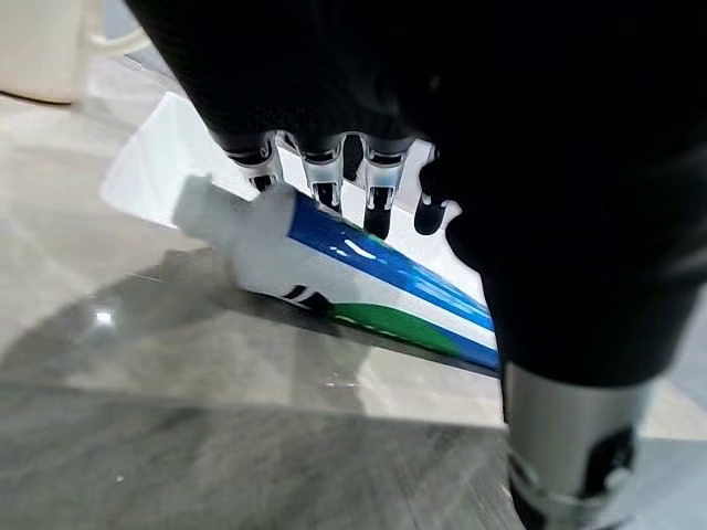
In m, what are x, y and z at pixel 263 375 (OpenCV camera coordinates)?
(-0.030, 0.028, 0.107)

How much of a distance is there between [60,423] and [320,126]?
0.09m

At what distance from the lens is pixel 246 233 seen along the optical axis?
0.12 metres

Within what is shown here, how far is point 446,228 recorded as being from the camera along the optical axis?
0.07 m

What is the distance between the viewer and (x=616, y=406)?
0.218 feet

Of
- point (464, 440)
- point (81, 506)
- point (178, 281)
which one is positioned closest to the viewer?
point (81, 506)

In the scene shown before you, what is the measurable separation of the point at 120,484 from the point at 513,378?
3.95 inches

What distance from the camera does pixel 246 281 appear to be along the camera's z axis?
0.13 m

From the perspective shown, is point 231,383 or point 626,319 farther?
point 231,383

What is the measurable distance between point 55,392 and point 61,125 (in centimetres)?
12.5

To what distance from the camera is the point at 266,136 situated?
94mm

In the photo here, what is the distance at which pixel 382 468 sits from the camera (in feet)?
0.43

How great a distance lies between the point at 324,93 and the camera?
0.229 feet

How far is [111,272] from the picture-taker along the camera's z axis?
93mm

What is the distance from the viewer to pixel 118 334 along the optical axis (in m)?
0.09

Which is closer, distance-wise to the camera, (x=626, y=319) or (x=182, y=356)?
(x=626, y=319)

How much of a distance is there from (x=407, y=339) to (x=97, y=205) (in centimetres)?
12.7

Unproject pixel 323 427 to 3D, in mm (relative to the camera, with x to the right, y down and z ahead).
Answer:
(-13, 46, 113)

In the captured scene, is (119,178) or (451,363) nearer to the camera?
(119,178)

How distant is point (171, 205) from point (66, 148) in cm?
4.3

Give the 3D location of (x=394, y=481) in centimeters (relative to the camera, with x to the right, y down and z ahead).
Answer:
(1.3, 7.6, 13.5)

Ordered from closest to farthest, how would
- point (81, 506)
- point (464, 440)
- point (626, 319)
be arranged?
1. point (626, 319)
2. point (81, 506)
3. point (464, 440)

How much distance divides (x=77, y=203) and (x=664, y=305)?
14.7 cm
